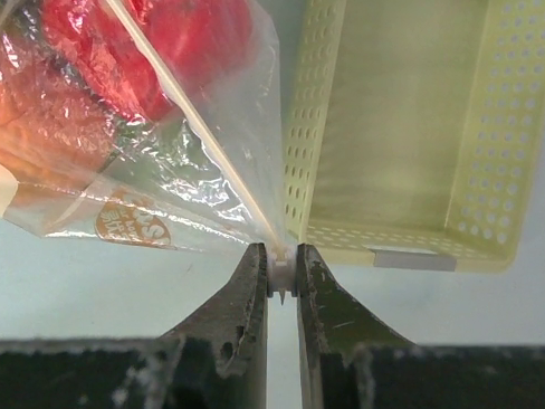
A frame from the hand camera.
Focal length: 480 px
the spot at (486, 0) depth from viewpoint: 18 inches.
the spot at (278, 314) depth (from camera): 4 inches.
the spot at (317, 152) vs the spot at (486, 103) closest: The spot at (317, 152).
